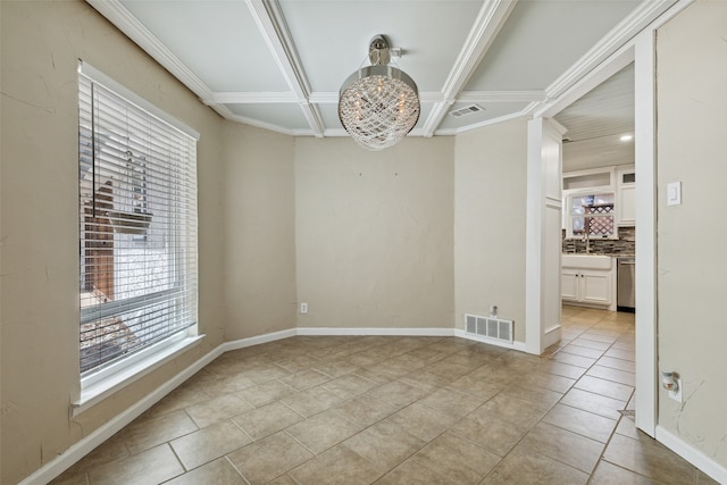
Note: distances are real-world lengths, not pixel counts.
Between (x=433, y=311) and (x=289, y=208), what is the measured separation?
211 cm

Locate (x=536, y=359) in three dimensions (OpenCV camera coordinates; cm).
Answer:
(165, 111, 292)

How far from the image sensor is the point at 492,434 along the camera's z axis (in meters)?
1.76

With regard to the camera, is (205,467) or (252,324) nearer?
(205,467)

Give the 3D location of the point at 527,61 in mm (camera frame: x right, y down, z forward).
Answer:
(1191, -1311, 2223)

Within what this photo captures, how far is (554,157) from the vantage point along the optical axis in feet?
10.7

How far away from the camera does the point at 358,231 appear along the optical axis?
367cm

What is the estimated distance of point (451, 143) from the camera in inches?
144

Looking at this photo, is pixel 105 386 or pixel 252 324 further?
pixel 252 324

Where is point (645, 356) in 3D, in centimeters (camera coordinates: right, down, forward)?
(166, 67, 180)

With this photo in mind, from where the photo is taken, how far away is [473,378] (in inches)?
98.2

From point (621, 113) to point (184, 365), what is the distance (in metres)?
4.60

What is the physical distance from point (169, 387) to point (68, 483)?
866 mm

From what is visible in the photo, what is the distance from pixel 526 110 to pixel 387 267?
2163mm

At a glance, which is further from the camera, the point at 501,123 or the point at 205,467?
the point at 501,123

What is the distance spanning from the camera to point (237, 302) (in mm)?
3205

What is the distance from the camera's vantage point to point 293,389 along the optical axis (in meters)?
2.32

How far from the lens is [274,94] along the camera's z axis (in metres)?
2.70

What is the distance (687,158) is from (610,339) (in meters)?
2.77

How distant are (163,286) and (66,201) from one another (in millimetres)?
970

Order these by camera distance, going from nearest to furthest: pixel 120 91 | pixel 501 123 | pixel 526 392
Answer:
pixel 120 91
pixel 526 392
pixel 501 123

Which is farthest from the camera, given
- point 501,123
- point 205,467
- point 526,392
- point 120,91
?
point 501,123

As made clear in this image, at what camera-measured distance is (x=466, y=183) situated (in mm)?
3564
